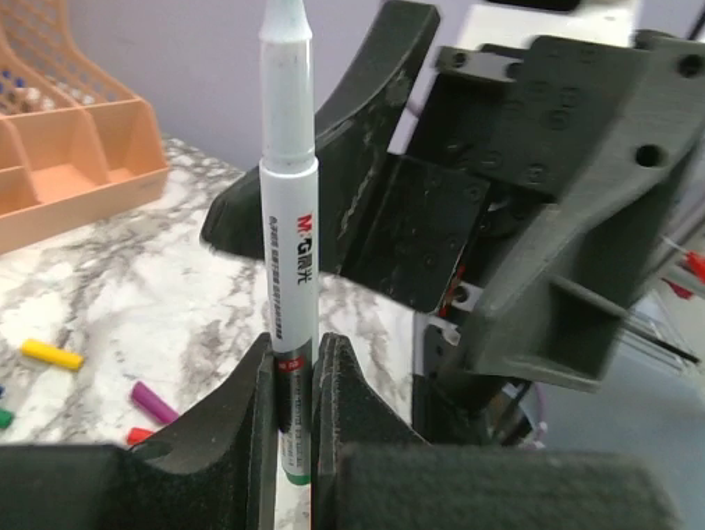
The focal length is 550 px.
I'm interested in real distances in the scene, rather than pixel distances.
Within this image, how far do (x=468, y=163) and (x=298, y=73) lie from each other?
0.120 metres

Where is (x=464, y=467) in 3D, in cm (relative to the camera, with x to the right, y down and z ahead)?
(0.7, 1.3, 3.4)

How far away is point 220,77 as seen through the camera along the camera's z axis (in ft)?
2.364

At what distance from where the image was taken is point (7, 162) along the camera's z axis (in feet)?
1.481

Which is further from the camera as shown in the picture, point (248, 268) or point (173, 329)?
point (248, 268)

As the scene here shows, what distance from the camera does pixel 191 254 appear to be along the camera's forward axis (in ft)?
1.846

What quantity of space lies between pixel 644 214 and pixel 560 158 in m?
0.031

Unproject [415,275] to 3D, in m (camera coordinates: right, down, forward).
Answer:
(0.022, 0.004, 0.189)

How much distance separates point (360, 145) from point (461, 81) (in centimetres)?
5.5

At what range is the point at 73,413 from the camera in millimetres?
370

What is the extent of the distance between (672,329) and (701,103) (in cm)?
106.2

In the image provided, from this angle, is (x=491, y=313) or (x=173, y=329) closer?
(x=491, y=313)

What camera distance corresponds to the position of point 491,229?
19.4 centimetres

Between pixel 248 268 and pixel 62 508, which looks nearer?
pixel 62 508

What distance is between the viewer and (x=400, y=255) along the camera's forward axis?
0.192m

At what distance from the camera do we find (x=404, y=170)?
19.7 centimetres

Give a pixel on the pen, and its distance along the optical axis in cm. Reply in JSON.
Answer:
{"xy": [291, 188], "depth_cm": 9.0}

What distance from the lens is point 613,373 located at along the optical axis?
79.6 cm
